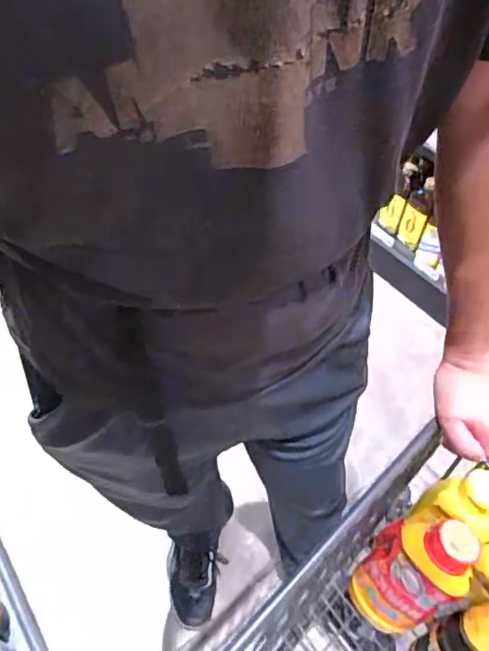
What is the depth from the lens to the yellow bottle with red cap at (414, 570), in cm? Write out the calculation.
Edge pixels: (350, 576), (472, 576)
True span across the line of sight ≈ 15.8 cm
Span in the image = 472 − 350 = 122 px
Focal length ≈ 520 px
Depth = focal length × true span ÷ span in the image = 520 × 15.8 ÷ 122 = 67.3 cm
